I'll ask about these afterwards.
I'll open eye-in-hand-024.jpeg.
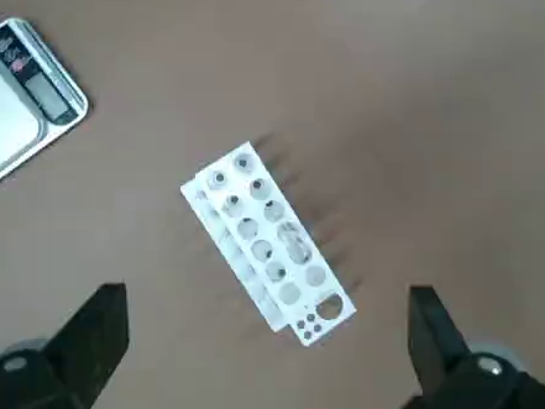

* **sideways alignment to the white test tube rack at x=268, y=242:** left by 2.8 centimeters
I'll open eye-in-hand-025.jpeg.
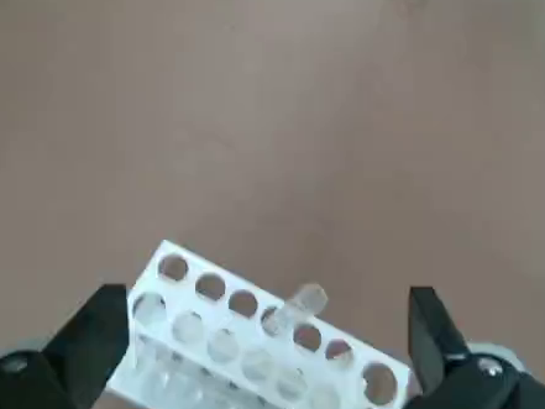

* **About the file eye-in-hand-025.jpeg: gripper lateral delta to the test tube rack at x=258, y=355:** left by 2.3 centimeters
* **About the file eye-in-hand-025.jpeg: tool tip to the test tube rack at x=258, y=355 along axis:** 18.1 centimeters
